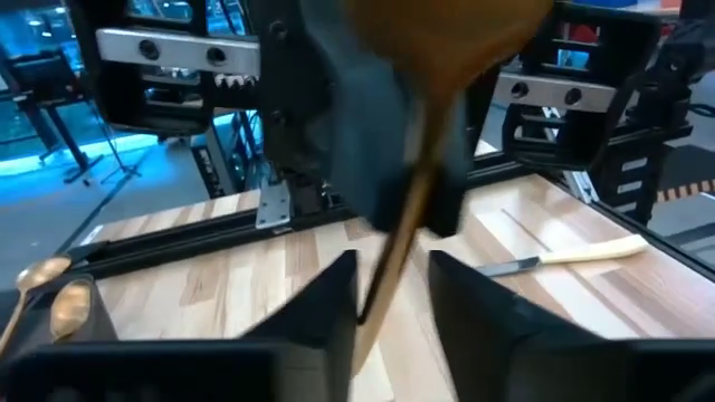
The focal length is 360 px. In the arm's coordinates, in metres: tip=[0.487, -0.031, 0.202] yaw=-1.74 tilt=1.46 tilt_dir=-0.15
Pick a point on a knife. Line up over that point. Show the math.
Knife: at (621, 247)
Going straight down, the gripper lands: below the image
Offset right in the image ≈ 0.244 m
Offset up in the image ≈ 0.239 m
Image right, in the arm's axes = (cos(yaw), sin(yaw)) = (cos(-1.74), sin(-1.74)) = (-0.168, -0.986)
Image up, in the arm's axes = (-sin(yaw), cos(yaw)) = (0.986, -0.168)
Move = offset right * image right + offset up * image up = 0.244 * (-0.168, -0.986) + 0.239 * (0.986, -0.168) = (0.195, -0.281) m
Target = tip + move = (0.487, -0.031) + (0.195, -0.281) = (0.682, -0.312) m
Distance to move = sqrt(0.195^2 + (-0.281)^2) = 0.342 m
Lined up already (within 0.02 m)? 0.342 >= 0.02, so no
